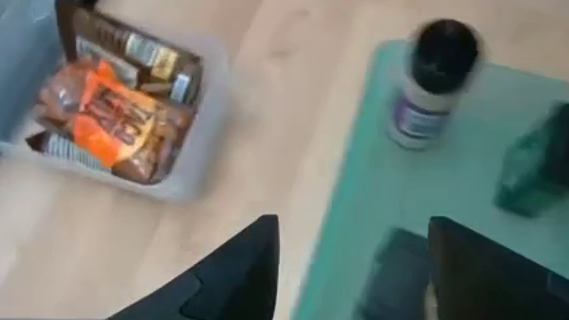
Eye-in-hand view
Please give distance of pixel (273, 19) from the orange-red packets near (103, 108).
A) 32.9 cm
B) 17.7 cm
B

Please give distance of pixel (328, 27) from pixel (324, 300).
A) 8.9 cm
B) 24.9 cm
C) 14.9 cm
B

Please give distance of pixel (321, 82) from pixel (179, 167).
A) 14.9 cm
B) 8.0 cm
A

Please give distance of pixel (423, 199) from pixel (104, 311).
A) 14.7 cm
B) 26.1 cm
B

